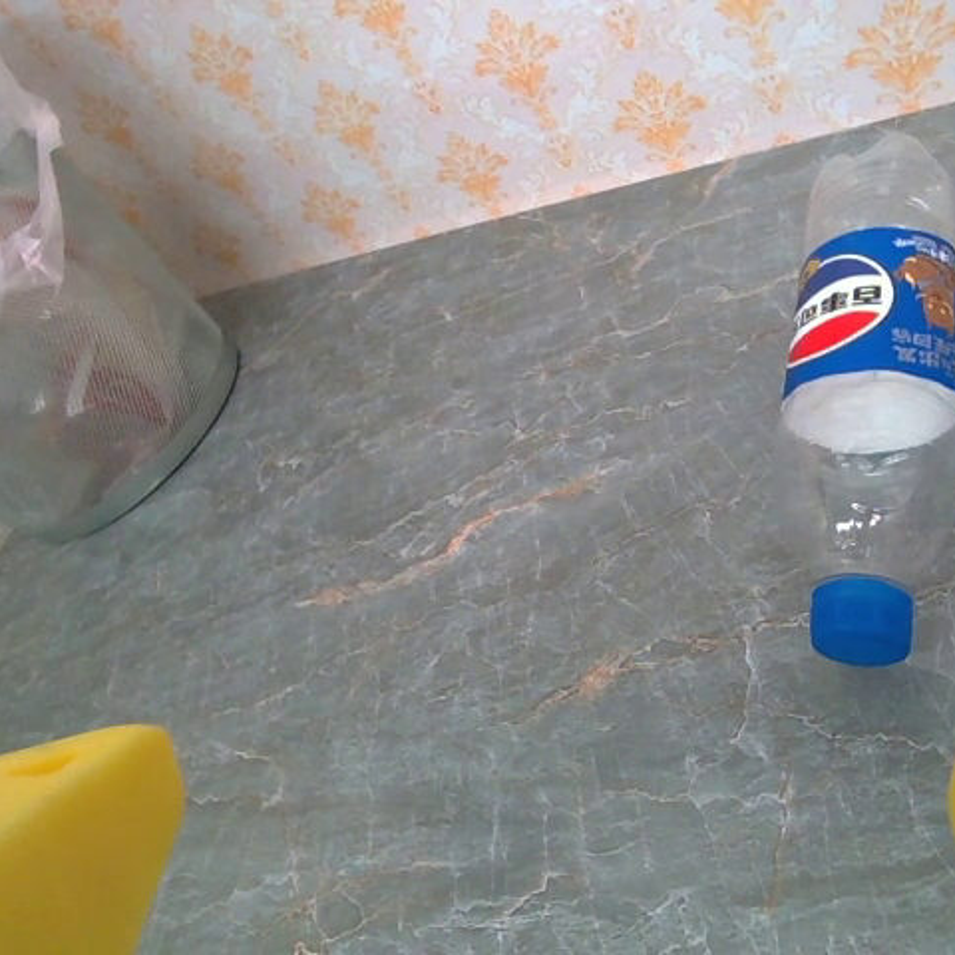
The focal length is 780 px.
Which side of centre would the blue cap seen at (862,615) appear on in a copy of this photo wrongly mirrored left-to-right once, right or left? left
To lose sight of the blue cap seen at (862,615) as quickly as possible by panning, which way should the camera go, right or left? left
